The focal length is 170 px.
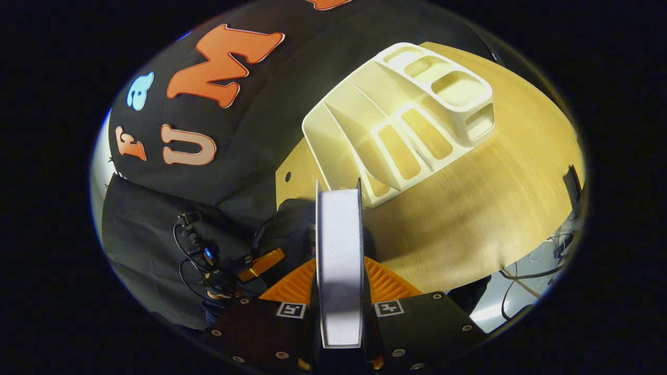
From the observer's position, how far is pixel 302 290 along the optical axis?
0.088 m

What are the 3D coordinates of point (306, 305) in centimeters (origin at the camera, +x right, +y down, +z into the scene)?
(-1.4, 6.6, 6.7)

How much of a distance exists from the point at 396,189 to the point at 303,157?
1.513 feet

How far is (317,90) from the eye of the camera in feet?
1.601

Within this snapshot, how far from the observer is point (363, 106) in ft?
1.145

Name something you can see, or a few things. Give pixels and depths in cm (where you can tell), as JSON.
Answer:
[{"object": "book", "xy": [339, 245], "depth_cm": 11.6}, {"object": "dark bag", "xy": [291, 224]}, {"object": "floor", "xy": [536, 260]}, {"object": "bookshelf", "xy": [406, 120], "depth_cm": 35.7}, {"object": "table", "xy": [469, 218], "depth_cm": 21.9}]

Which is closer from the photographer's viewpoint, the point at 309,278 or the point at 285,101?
the point at 309,278

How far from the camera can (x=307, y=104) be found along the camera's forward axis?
542 mm

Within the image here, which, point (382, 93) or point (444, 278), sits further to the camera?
point (382, 93)

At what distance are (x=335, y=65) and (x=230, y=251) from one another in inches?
42.20

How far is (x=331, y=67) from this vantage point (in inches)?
15.66

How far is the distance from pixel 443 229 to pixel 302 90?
607 mm

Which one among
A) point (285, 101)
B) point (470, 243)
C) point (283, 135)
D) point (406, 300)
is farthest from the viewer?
point (283, 135)

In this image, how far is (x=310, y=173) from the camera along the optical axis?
0.618 m

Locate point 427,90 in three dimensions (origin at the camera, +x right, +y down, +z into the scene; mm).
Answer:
(137, -170, 175)

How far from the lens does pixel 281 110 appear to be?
0.528 m

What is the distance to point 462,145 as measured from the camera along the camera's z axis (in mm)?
234

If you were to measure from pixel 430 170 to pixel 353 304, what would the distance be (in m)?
0.305
